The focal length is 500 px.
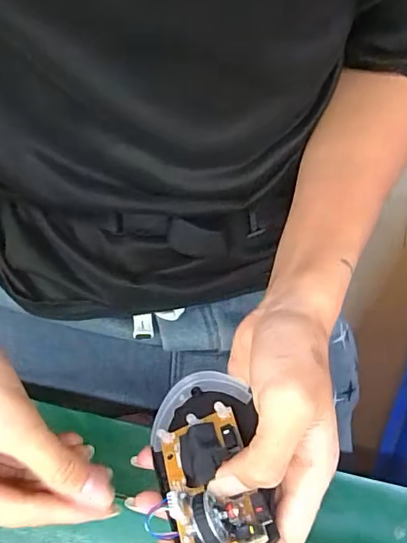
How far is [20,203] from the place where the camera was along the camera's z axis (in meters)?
0.404

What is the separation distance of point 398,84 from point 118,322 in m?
0.252

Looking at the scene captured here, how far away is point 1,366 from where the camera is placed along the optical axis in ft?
0.709

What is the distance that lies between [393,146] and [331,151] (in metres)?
0.037

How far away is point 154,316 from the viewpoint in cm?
41.1

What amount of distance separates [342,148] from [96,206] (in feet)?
0.536

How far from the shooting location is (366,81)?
34.7 cm

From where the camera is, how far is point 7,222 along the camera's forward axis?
0.407 m

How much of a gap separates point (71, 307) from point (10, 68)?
0.176 meters

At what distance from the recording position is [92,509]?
0.746ft

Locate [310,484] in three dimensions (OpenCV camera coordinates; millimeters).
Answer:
(50, 100, 219)

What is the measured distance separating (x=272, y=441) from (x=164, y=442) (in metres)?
0.084

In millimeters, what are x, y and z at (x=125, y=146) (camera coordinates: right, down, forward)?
(-47, -69, 326)

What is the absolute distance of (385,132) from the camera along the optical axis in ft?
1.084

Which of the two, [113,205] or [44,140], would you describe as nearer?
[44,140]

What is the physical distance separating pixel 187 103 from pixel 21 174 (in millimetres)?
118

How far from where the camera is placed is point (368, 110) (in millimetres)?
337

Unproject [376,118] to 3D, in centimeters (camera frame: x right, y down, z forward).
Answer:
(10.4, -8.6, 33.4)

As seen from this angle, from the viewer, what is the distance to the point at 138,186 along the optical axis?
0.350 m

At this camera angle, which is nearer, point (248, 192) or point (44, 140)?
point (44, 140)
